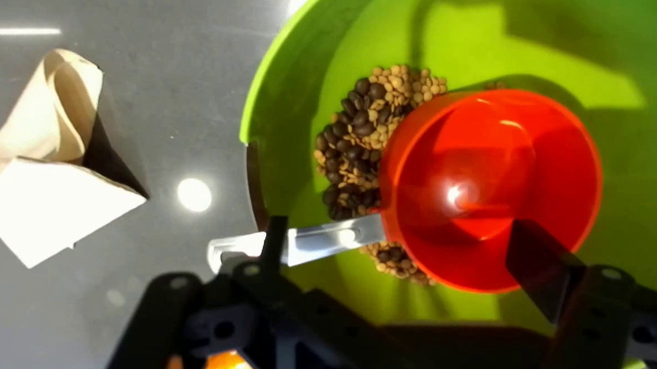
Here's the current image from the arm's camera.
### From this vantage point, how far off is the spot at 269,268? Tell me briefly.
Depth: 11.7 cm.

### So how far away from us is the spot at 14,212 in this picture? Tell me briefly.
Roughly 28.1 cm from the viewpoint.

### What depth does the camera see the spot at 153,147 at? Tell me briefly.
I'd estimate 28.1 cm.

### What's the distance to the spot at 520,277 from the camera position? Tell me briefly.
Estimated at 15.2 cm.

### What depth does the camera see the spot at 522,150 at? Tell me briefly.
That's 20.8 cm.

### Using depth, how far is the spot at 522,150 from the spot at 497,338? Tell me briefly.
Best guess: 14.1 cm.

